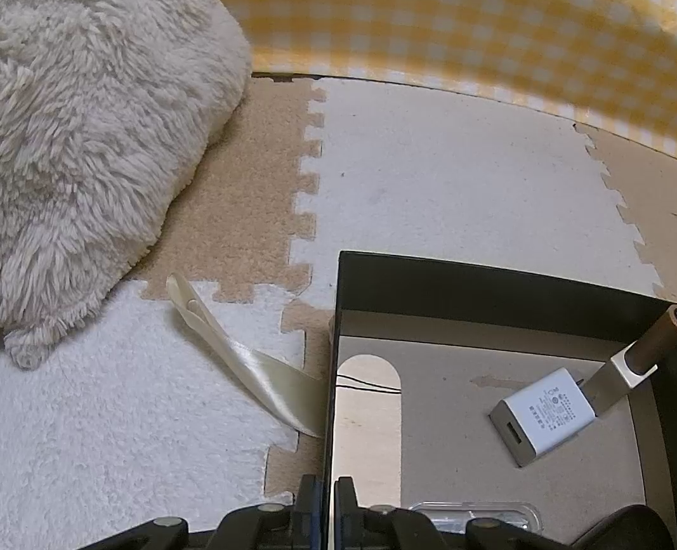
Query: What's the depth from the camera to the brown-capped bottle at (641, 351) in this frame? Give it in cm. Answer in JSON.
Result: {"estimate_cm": 20.9}
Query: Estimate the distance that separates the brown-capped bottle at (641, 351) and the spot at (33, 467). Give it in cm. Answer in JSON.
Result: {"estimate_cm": 32.6}
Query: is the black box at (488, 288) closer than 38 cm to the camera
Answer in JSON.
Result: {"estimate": true}
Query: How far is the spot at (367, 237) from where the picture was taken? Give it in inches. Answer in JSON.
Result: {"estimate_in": 12.4}
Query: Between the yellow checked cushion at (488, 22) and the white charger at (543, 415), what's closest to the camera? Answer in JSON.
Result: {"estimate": "white charger"}
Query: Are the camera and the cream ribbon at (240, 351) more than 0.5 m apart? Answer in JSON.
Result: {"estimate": false}
